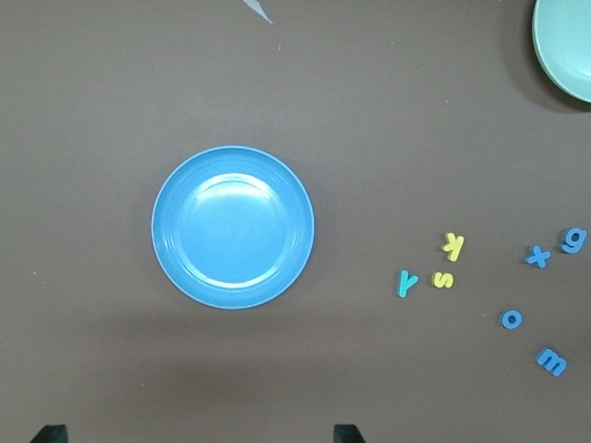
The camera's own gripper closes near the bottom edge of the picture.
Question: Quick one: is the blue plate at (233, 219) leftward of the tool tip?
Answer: no

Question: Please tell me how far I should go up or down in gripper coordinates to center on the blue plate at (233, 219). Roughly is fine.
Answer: Go 0.08m up.

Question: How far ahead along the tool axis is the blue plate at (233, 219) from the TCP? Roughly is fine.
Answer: About 0.40m, forward only.

